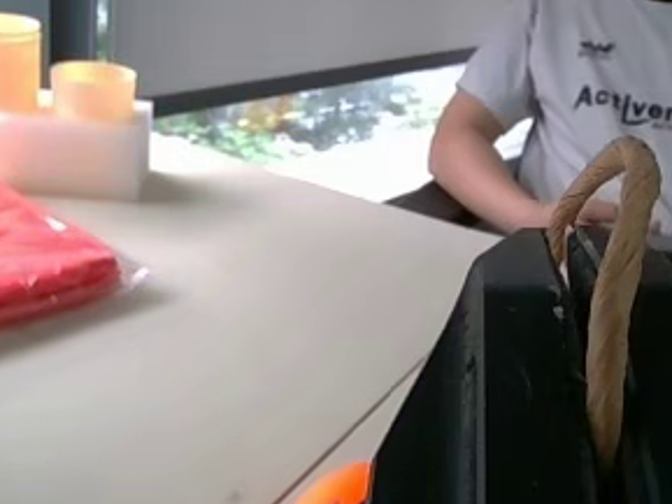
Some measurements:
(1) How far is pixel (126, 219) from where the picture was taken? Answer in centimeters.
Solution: 68.1
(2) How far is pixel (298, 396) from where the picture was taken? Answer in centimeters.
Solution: 48.7
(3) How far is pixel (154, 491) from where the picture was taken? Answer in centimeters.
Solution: 40.9
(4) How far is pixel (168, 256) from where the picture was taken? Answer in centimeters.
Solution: 63.0
